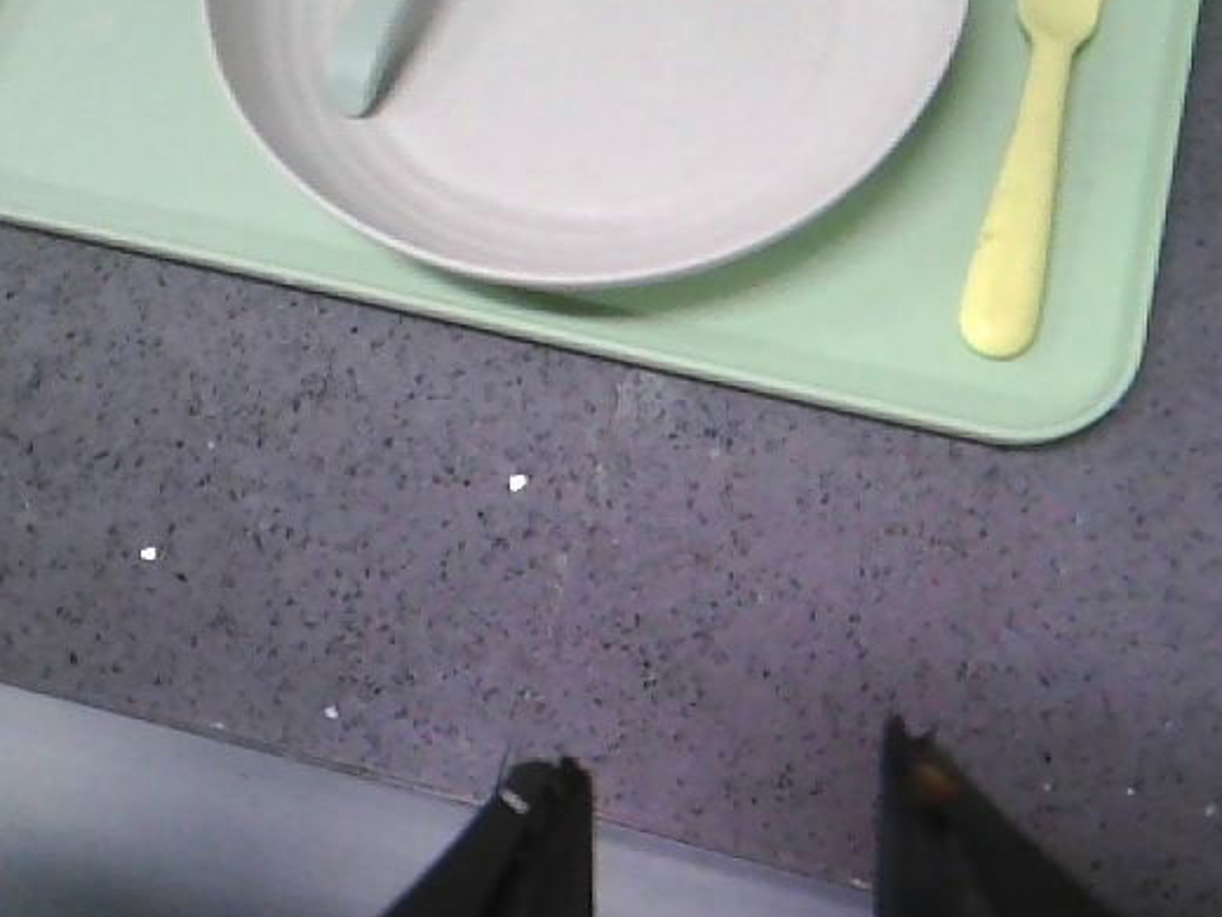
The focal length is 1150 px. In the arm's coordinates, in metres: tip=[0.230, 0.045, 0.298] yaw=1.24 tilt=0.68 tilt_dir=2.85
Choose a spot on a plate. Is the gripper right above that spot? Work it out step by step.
Plate: pixel (569, 137)
Spot straight below the gripper: (763, 884)
Gap right in the picture ≈ -0.049 m
Gap up in the picture ≈ 0.215 m
Picture right, in the arm's axes = (cos(yaw), sin(yaw)) = (cos(1.24), sin(1.24)) = (0.325, 0.946)
Picture up, in the arm's axes = (-sin(yaw), cos(yaw)) = (-0.946, 0.325)
Move = gap right × picture right + gap up × picture up = -0.049 × (0.325, 0.946) + 0.215 × (-0.946, 0.325) = (-0.219, 0.024) m
Target = tip + move = (0.230, 0.045) + (-0.219, 0.024) = (0.011, 0.069) m
Length of the move = √((-0.219)² + 0.024²) = 0.220 m
Lined up (within 0.02 m)? 0.220 ≥ 0.02, so no
